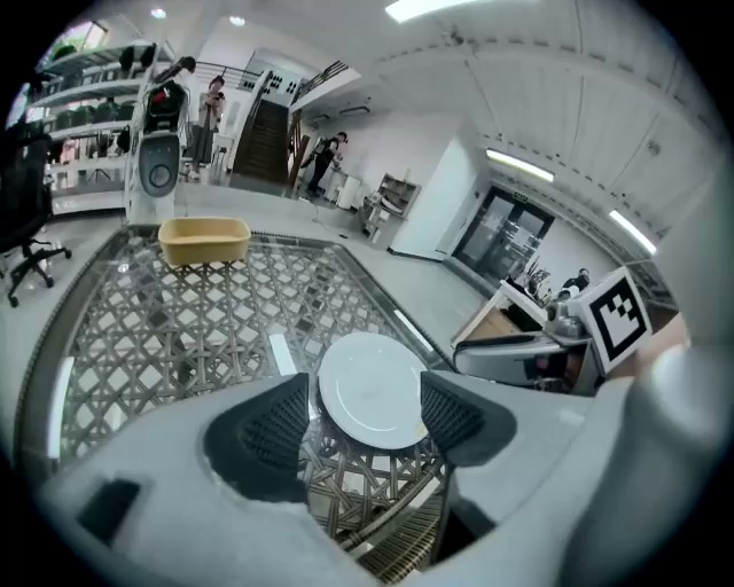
At which pixel can you see a plate, and how far away, in feet? Answer "can't see it" if you can't see it. Answer: (369, 391), 0.7 feet
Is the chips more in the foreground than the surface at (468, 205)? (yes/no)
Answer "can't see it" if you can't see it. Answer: can't see it
how far the surface at (237, 221) from the surface at (343, 323) Answer: ~1.0 feet
What's the z-distance of the surface at (504, 189) from the camera? Answer: ~11.7 feet
